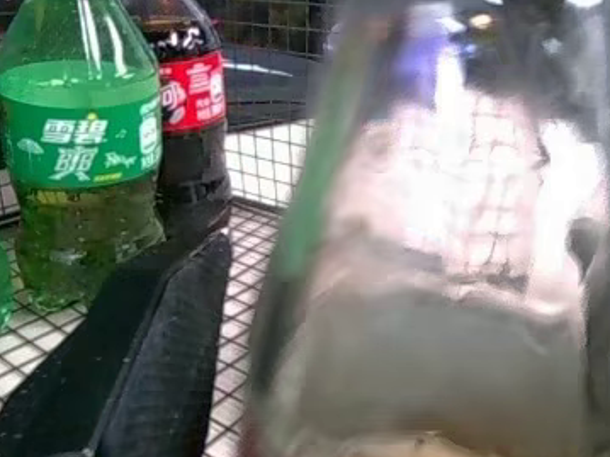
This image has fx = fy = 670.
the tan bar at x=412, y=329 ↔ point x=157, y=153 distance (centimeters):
No tan bar in this image.
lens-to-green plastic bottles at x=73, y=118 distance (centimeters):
25.4
